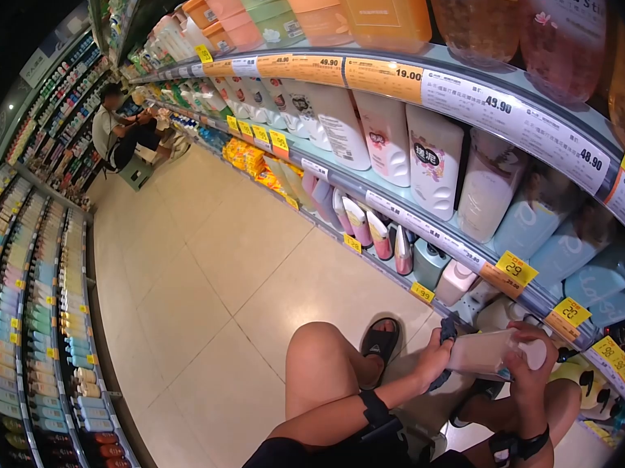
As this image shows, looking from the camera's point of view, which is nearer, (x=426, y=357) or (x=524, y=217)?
(x=524, y=217)

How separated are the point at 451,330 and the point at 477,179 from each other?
0.959 feet

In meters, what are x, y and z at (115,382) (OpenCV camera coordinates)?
(-1.312, 1.019, 1.074)

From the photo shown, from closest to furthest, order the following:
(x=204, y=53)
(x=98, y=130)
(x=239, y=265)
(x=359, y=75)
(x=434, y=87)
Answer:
(x=434, y=87) < (x=359, y=75) < (x=204, y=53) < (x=239, y=265) < (x=98, y=130)

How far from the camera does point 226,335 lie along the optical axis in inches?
39.91

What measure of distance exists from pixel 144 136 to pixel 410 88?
231.0 centimetres

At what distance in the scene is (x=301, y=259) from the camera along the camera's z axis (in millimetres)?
1038

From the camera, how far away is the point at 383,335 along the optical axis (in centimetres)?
75.6

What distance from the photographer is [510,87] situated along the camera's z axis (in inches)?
4.82

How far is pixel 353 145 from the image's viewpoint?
0.455 m

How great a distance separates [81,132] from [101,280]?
353.9 centimetres

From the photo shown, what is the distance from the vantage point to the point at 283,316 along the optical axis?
0.972m

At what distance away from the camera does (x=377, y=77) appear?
208 mm

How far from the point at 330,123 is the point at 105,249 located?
2566 millimetres

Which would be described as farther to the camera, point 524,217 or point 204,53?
point 204,53

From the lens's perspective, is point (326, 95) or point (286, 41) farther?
point (326, 95)

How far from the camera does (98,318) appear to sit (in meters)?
1.384

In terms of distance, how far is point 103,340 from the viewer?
48.53 inches

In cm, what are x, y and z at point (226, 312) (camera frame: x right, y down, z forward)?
(-38.6, 36.0, 105.3)

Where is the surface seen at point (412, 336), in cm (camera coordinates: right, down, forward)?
(34.7, 35.4, 77.2)

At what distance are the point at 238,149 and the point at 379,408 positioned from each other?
1158mm

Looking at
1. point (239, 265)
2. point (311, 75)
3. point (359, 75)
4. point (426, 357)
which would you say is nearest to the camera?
point (359, 75)

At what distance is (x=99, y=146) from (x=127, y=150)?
0.921ft
